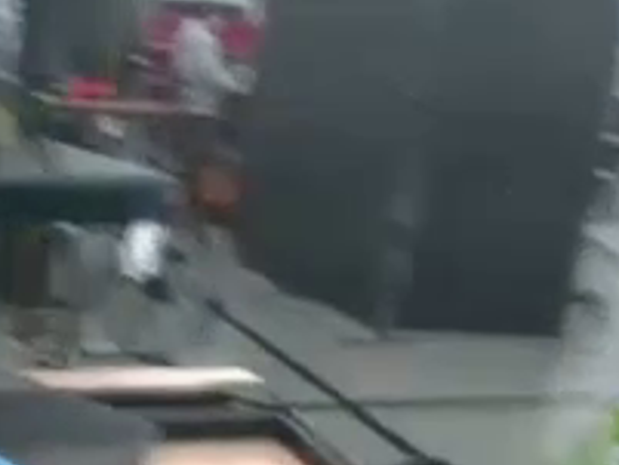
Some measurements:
depth at pixel x=395, y=210 = 4.1 m
depth at pixel x=445, y=29 = 4.0 m
depth at pixel x=540, y=75 = 4.1 m
depth at pixel x=512, y=69 = 4.1 m
